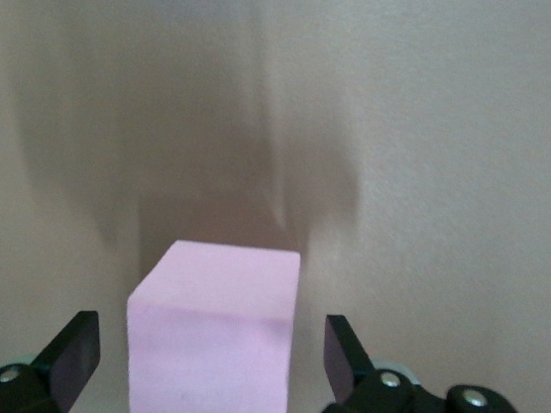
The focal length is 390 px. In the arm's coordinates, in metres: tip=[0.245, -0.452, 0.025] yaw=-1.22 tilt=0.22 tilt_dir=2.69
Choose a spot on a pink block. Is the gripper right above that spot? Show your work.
Pink block: pixel (210, 313)
Going straight down, the gripper lands at: (212, 334)
Error right in the picture ≈ 0.007 m
Error up in the picture ≈ 0.027 m
Picture right, in the arm's axes = (cos(yaw), sin(yaw)) = (cos(-1.22), sin(-1.22)) = (0.344, -0.939)
Picture up, in the arm's axes = (-sin(yaw), cos(yaw)) = (0.939, 0.344)
Move = error right * picture right + error up * picture up = 0.007 * (0.344, -0.939) + 0.027 * (0.939, 0.344) = (0.028, 0.003) m
Target = tip + move = (0.245, -0.452) + (0.028, 0.003) = (0.273, -0.449) m
Distance to move = sqrt(0.028^2 + 0.003^2) = 0.028 m
Lined up (within 0.02 m)? 0.028 >= 0.02, so no
